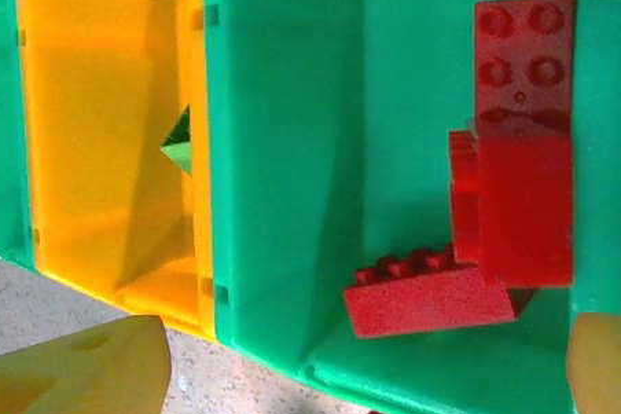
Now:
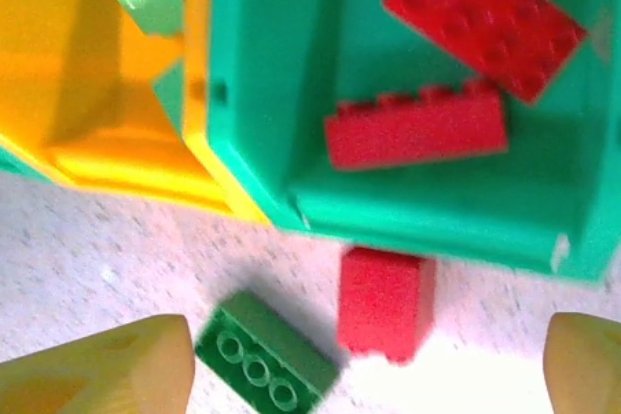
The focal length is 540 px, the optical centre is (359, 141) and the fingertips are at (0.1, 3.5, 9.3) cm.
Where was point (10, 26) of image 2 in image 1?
[78, 193]
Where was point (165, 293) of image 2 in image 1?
[229, 409]
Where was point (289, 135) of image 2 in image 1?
[305, 308]
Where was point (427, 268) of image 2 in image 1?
out of view
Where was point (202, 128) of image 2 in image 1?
[212, 324]
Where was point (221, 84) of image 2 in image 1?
[224, 289]
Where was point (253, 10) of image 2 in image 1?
[251, 214]
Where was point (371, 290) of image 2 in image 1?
out of view
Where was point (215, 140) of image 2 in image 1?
[221, 337]
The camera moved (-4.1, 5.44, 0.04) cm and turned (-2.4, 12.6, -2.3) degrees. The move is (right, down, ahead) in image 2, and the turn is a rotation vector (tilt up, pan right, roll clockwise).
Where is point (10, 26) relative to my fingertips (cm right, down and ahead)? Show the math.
Same point in image 1: (78, 193)
Lens distortion: small
Corrected for the turn = (78, 193) rotated by (2.4, -12.6, 2.3) degrees = (-96, 161)
Parallax in y = 161 - 26 = 135 px
Pixels from centre = 161 - 141 = 20 px
Depth = (focal length * move down - pixels from centre * move ahead) / parallax = (540 * 5.44 - 20 * 0.04) / 135 = (2937.6 - 0.8) / 135 = 2936.8 / 135 = 21.8 cm
Right of the camera: about -14.3 cm
Down from the camera: about -4.7 cm
From the fingertips = (right, down, depth) - fingertips = (-14.3, -4.7, 21.8) - (0.1, 3.5, 9.3) = (-14.4, -8.2, 12.5) cm
If I closed now, would that point be between the fingertips? no
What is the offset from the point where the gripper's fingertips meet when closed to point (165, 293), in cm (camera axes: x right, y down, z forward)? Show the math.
Same point in image 1: (229, 409)
Lens distortion: small
Corrected for the turn = (229, 409) rotated by (2.4, -12.6, 2.3) degrees = (87, 394)
Parallax in y = 394 - 293 = 101 px
Pixels from centre = 394 - 141 = 253 px
Depth = (focal length * move down - pixels from centre * move ahead) / parallax = (540 * 5.44 - 253 * 0.04) / 101 = (2937.6 - 10.12) / 101 = 2927.48 / 101 = 29.0 cm
Right of the camera = (x - centre x) * depth / focal length = (165 - 359) * 29.0 / 540 = -10.4 cm
Down from the camera = (y - centre y) * depth / focal length = (293 - 141) * 29.0 / 540 = 8.2 cm
From the fingertips = (right, down, depth) - fingertips = (-10.4, 8.2, 29.0) - (0.1, 3.5, 9.3) = (-10.5, 4.7, 19.7) cm
If I closed now, would that point be between the fingertips? no
